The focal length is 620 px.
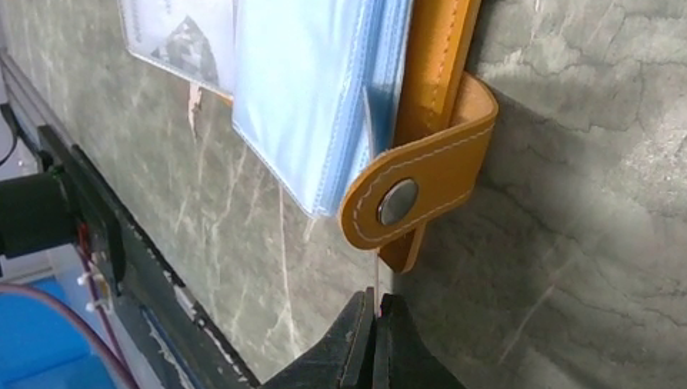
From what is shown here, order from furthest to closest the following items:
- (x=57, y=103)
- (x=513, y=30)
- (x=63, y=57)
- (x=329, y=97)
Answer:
1. (x=57, y=103)
2. (x=63, y=57)
3. (x=329, y=97)
4. (x=513, y=30)

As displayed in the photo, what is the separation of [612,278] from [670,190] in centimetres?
2.3

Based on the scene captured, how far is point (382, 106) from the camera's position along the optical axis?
0.15m

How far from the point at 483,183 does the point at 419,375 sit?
2.55 inches

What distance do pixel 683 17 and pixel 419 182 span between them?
0.181 feet

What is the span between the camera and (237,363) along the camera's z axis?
1.071 ft

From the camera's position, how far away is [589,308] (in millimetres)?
125

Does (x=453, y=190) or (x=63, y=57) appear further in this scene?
(x=63, y=57)

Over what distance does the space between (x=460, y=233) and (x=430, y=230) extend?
0.01 meters

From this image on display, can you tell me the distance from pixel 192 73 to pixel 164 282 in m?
0.21

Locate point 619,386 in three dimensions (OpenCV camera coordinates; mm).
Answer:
(58, 40, 123)

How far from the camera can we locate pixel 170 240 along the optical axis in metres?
0.37

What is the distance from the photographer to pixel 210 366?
362 millimetres

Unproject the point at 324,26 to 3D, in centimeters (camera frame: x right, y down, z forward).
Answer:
(-0.4, -4.0, 15.1)

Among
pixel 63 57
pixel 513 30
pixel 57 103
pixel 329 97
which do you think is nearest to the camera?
pixel 513 30

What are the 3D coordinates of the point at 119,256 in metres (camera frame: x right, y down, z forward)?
(-0.164, 0.046, 0.473)

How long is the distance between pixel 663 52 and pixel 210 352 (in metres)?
0.31

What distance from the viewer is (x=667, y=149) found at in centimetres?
10.3

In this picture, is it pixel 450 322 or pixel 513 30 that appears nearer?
pixel 513 30

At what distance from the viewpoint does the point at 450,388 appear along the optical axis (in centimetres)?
8.5

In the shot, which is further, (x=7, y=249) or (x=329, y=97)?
(x=7, y=249)

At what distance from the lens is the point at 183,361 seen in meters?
0.41

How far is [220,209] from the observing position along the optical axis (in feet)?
0.95
